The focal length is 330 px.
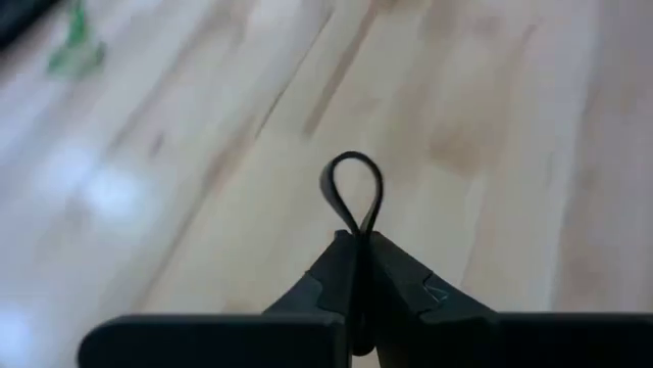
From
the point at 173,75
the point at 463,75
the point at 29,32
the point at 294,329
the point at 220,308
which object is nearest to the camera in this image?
the point at 294,329

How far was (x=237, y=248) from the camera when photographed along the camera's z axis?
8.92 inches

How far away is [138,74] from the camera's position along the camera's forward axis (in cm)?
32.8

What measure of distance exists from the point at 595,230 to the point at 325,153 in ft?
0.58

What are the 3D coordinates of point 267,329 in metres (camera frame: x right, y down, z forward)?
(-0.007, 0.015, 0.035)

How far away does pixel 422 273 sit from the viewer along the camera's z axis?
75 millimetres

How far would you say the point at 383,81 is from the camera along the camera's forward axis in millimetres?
274

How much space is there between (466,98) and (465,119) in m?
0.02

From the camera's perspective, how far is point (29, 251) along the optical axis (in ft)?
0.83

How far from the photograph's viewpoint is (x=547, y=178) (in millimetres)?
215

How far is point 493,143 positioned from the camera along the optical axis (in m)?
0.23

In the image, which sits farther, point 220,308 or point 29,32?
point 29,32

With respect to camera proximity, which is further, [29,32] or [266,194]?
[29,32]

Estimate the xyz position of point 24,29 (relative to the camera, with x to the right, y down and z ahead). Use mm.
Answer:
(-367, -190, 395)

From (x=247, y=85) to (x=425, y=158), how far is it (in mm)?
171

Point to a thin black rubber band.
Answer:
(353, 194)

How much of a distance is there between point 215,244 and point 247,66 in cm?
17.1

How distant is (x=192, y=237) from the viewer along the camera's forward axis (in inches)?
9.30
